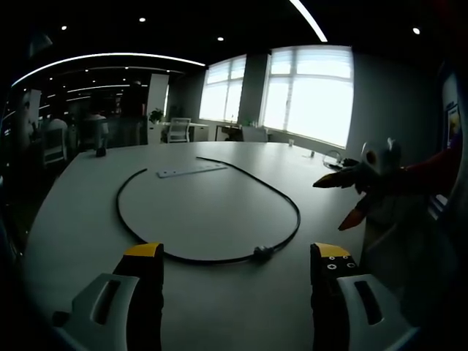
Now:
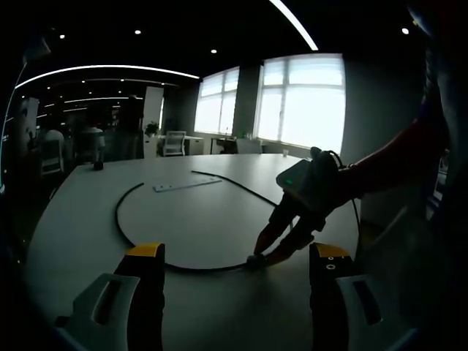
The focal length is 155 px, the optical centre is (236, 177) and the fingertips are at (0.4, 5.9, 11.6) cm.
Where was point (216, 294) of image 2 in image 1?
[218, 287]
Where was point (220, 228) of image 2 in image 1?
[224, 216]
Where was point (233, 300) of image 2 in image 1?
[235, 295]
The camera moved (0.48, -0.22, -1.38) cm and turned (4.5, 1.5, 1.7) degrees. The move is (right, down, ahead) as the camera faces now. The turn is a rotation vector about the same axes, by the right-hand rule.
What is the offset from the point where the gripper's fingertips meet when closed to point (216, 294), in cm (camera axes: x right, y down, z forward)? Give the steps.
Same point in image 1: (218, 287)
Lens distortion: too large to triangulate
Depth: about 17.6 cm
Right of the camera: about -2.9 cm
Down from the camera: about 16.9 cm
Offset = (right, down, depth) - fingertips = (-2.9, 16.9, 17.6) - (0.4, 5.9, 11.6) = (-3.3, 11.0, 6.0) cm
Between the fingers? no
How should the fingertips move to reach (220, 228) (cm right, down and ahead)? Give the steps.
Same point in image 1: (224, 216)
Lens distortion: small
Corrected for the turn = (224, 216) rotated by (-4.5, -1.5, -1.7) degrees = (221, 230)
Shift in y = 230 - 228 = 2 px, too small to triangulate
Depth: about 34.6 cm
Right of the camera: about -3.8 cm
Down from the camera: about 12.0 cm
Offset = (right, down, depth) - fingertips = (-3.8, 12.0, 34.6) - (0.4, 5.9, 11.6) = (-4.2, 6.1, 23.0) cm
Between the fingers? no
